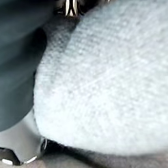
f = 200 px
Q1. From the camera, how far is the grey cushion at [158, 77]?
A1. Around 53 mm.

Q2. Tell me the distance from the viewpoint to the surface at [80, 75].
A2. 61 mm from the camera.

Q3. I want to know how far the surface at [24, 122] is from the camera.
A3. Depth: 66 mm.

